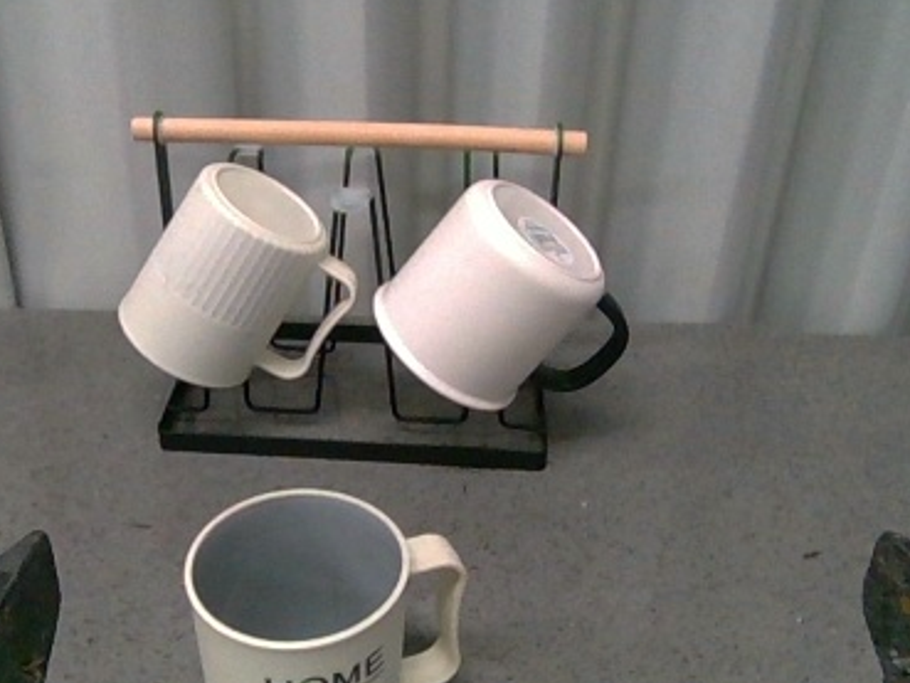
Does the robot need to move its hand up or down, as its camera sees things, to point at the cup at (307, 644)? down
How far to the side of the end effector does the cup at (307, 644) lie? 2.7 cm to the left
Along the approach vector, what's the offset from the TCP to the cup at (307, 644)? 16.1 cm
